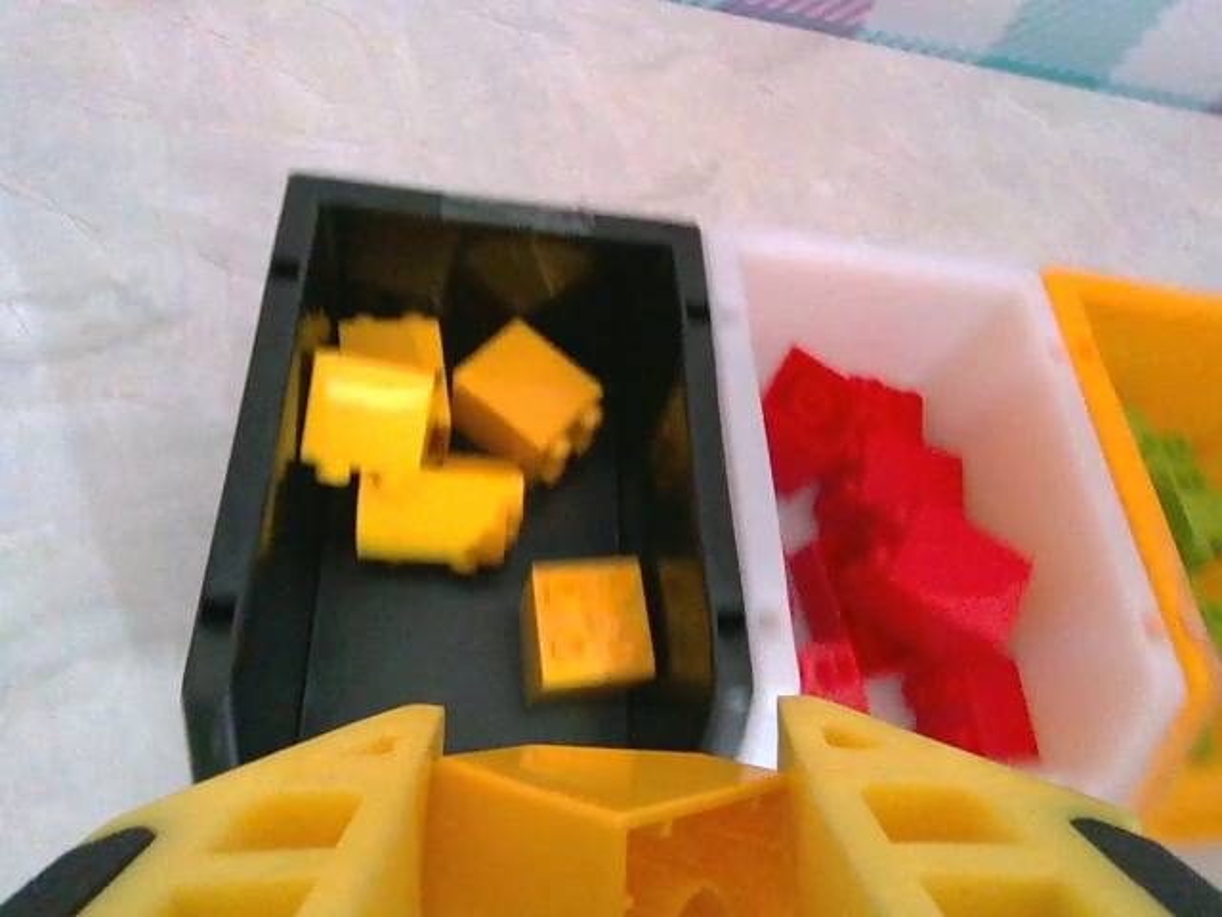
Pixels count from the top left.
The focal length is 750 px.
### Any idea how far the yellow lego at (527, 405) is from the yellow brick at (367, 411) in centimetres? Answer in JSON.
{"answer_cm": 5.7}

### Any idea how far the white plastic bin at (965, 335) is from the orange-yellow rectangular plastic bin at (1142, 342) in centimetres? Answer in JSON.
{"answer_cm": 7.1}

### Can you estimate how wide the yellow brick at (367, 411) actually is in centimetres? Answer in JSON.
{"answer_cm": 3.0}

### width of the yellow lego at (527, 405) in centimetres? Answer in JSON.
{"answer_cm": 4.9}

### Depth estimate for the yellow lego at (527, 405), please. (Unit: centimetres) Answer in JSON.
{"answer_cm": 24.0}

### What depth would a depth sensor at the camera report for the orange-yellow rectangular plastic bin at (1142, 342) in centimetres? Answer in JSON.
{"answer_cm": 27.4}

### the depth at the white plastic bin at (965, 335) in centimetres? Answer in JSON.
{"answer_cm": 26.5}

